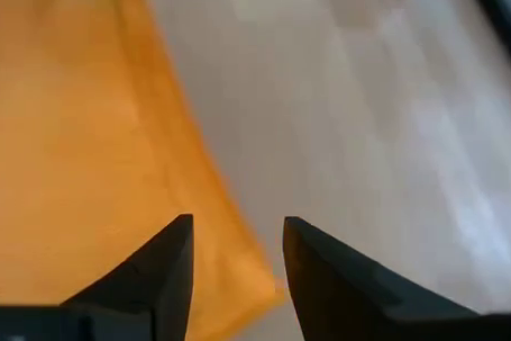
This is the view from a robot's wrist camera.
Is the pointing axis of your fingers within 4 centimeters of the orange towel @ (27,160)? No
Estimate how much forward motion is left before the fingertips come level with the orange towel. ~6.4 centimeters
